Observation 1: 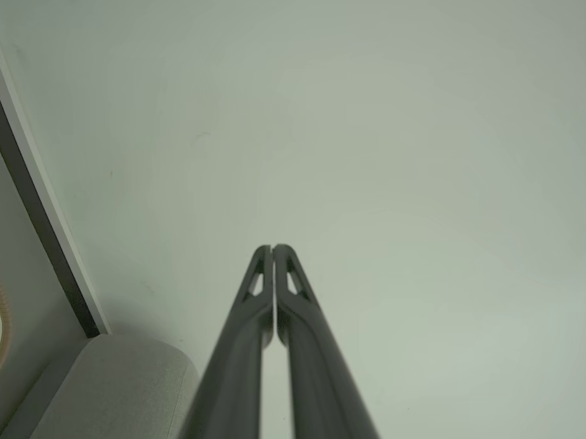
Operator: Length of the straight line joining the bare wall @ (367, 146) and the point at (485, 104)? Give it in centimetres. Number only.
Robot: 19.3
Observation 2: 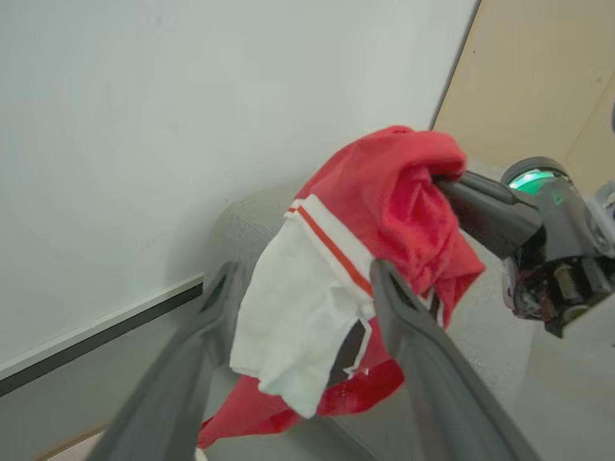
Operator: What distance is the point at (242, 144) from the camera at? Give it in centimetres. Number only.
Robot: 70.7
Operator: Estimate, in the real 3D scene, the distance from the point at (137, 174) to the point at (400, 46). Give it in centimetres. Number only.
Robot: 93.4
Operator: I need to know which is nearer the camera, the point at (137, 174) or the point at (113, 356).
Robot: point at (137, 174)
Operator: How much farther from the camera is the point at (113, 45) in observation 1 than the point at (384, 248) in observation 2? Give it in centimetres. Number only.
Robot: 32.7
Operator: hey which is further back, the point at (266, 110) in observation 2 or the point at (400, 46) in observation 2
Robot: point at (400, 46) in observation 2
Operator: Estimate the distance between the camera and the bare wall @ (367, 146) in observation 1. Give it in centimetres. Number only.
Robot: 55.1
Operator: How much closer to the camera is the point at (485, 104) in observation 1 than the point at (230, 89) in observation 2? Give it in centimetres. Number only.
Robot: 10.4
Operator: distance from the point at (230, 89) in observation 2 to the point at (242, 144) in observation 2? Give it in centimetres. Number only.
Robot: 11.9
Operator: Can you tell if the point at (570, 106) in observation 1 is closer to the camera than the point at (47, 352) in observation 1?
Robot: Yes.
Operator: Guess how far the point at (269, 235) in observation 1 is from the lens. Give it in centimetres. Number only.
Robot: 63.8
